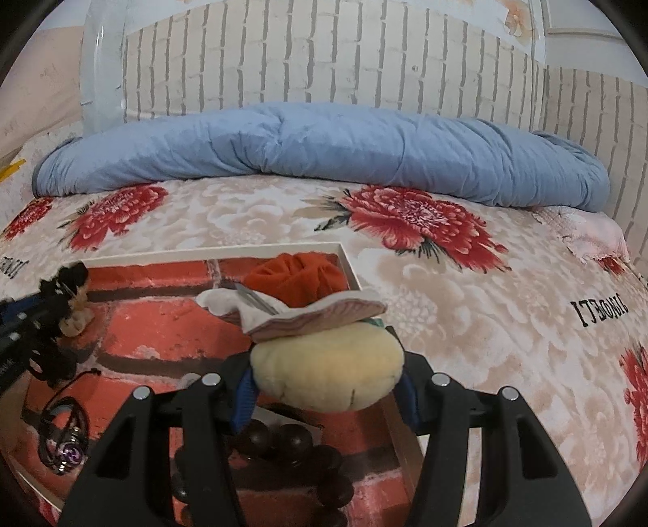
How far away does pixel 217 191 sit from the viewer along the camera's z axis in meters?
0.404

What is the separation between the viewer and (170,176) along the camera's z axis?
0.455 metres

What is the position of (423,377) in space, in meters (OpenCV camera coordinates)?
(0.036, 0.041, 0.080)

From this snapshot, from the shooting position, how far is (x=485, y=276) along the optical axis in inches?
9.90

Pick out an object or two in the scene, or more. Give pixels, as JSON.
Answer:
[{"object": "corded bracelet", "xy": [65, 442]}]

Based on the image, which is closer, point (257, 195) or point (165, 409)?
point (165, 409)

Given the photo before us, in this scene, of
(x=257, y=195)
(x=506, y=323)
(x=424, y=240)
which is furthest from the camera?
(x=257, y=195)

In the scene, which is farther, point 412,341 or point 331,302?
point 412,341

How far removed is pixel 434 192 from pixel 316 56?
63.4 cm

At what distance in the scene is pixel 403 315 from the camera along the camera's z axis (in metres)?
0.203

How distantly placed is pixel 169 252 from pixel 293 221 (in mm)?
172

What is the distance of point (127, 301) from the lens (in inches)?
7.26

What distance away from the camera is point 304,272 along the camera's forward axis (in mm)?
142

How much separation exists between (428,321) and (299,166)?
372 mm

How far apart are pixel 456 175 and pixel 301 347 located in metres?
0.491

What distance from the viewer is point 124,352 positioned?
0.471 feet

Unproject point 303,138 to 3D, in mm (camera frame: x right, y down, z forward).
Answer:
(-42, -244, 430)

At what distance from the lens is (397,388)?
8.9 cm
